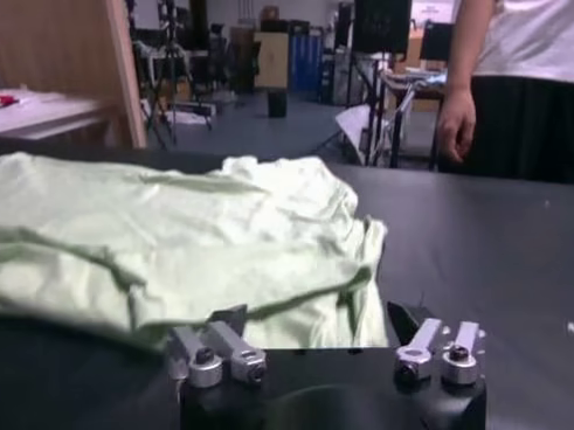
### the spot at (495, 298) further than 60 cm from cam
Reply YES or NO.
NO

### What distance is the spot at (22, 91) from the camera at?
about 117.1 cm

### What is the direct line distance between the spot at (348, 28) and the spot at (22, 91)?
about 230.7 cm

### Determine whether the spot at (276, 51) is positioned farther from the camera than the spot at (118, 173). Reply YES or NO.
YES

### Distance of the spot at (333, 145) from the lens?
about 394.1 cm

### Quick sanity check: the spot at (348, 28) more than 500 cm out from the camera? Reply YES or NO.
NO

### Can you estimate how far the spot at (230, 295) is from the spot at (276, 51)?
about 759.6 cm

